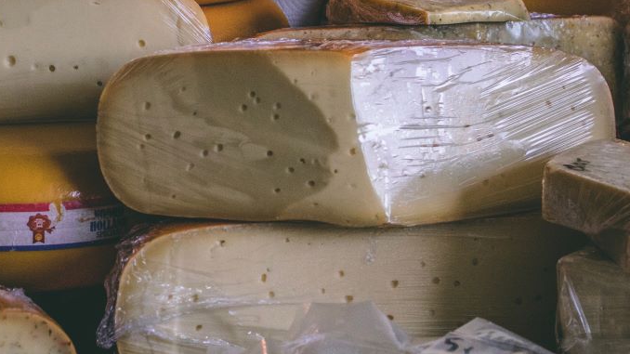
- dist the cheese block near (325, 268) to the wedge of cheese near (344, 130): 4.5 inches.
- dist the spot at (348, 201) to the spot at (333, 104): 2.8 inches.
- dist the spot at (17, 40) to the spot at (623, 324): 20.1 inches.
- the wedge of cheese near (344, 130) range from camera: 42.6 inches.
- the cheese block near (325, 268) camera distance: 44.6 inches.
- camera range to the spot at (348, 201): 43.1 inches.
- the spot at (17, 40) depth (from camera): 47.7 inches.
